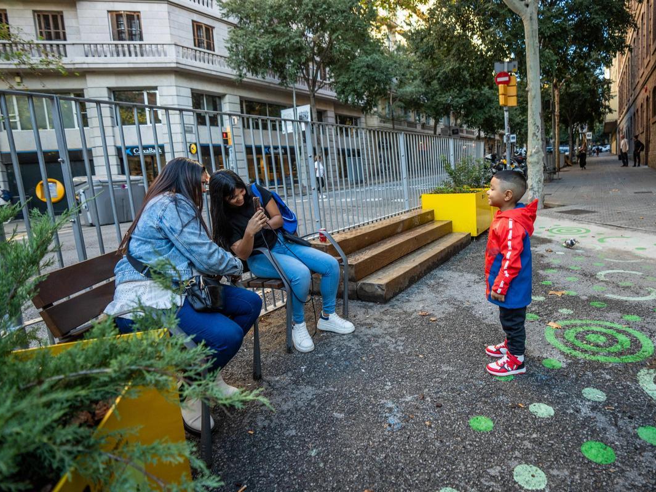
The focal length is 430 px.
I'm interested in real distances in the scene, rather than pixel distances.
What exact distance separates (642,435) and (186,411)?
240cm

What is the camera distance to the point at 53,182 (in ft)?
9.63

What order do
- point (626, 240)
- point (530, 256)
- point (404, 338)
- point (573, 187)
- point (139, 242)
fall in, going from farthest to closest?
point (573, 187), point (626, 240), point (404, 338), point (530, 256), point (139, 242)

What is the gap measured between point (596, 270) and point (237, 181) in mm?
4507

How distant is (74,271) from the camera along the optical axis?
236 centimetres

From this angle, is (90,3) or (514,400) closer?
(514,400)

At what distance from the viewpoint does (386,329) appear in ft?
12.4

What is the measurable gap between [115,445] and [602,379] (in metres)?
2.80

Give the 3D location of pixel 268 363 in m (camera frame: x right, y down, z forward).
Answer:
(-0.45, 0.89, 3.29)

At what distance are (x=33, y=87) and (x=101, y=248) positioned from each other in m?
23.7

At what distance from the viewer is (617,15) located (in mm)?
15010

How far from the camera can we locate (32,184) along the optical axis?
9.25ft

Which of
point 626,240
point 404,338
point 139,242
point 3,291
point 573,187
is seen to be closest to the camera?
point 3,291

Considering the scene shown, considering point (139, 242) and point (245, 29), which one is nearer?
point (139, 242)

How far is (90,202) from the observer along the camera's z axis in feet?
10.5

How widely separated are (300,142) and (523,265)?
2.90m

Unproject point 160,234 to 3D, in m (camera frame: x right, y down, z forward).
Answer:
(-0.89, -0.06, 2.32)

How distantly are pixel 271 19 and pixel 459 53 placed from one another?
9848 millimetres

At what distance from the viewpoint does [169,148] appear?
144 inches

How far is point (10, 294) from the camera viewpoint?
1386 millimetres

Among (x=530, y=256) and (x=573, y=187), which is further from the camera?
(x=573, y=187)

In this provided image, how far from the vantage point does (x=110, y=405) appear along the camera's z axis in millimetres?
1337

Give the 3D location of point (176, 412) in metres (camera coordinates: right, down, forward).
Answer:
(-0.59, 0.65, 1.71)
